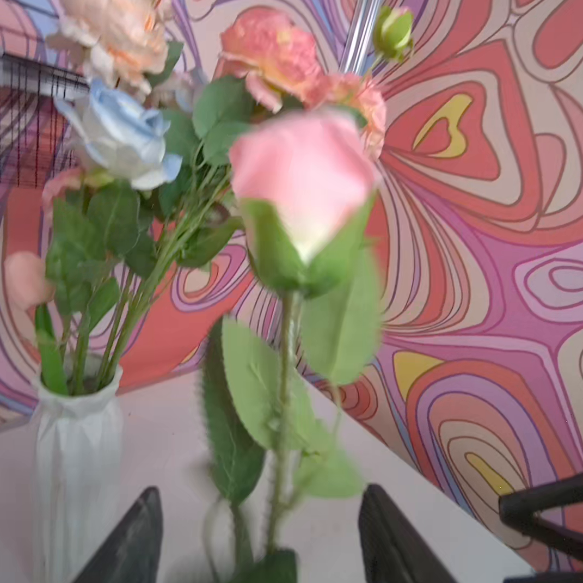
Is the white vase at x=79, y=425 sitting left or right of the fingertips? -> left
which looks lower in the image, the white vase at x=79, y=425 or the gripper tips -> the gripper tips
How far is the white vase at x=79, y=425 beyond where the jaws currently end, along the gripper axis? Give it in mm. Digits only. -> 166
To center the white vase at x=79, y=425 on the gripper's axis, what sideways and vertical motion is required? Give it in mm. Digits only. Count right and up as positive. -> [-151, -137]
